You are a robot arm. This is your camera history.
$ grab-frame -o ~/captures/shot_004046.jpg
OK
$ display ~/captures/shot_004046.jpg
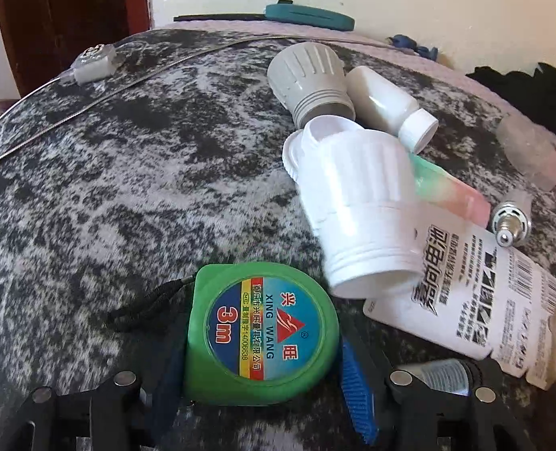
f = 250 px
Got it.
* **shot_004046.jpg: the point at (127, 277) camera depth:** 108 millimetres
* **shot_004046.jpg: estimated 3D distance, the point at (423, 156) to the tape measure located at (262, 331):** 182 millimetres
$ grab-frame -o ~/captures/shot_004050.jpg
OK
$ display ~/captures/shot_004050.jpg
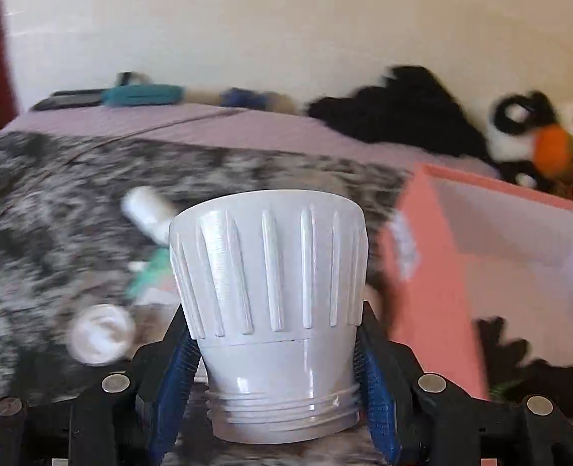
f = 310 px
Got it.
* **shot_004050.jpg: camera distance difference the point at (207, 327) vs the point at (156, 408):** 24 millimetres
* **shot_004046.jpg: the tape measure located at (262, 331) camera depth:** 86 millimetres
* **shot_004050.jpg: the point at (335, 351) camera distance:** 89 millimetres
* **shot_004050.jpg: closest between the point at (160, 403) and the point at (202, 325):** The point at (160, 403)
